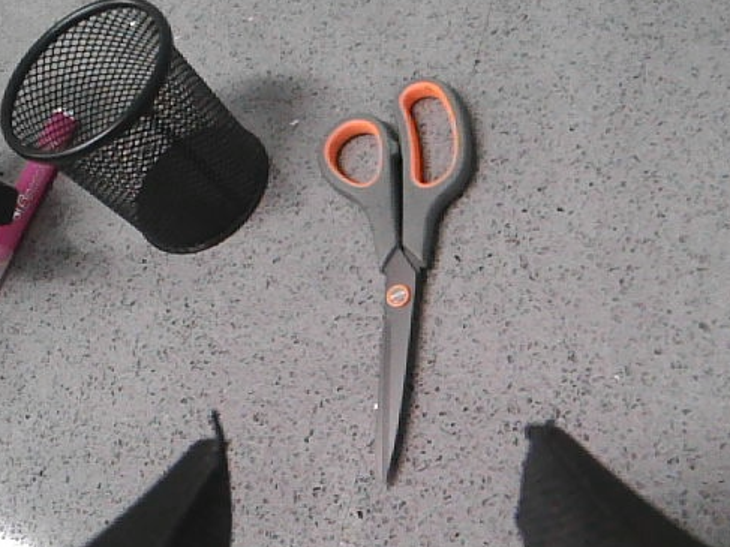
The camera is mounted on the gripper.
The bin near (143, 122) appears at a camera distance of 315 mm.
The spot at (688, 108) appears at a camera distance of 322 mm.
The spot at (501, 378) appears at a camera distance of 298 mm.
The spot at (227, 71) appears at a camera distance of 450 mm.
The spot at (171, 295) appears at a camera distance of 385 mm.
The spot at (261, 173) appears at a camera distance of 391 mm.
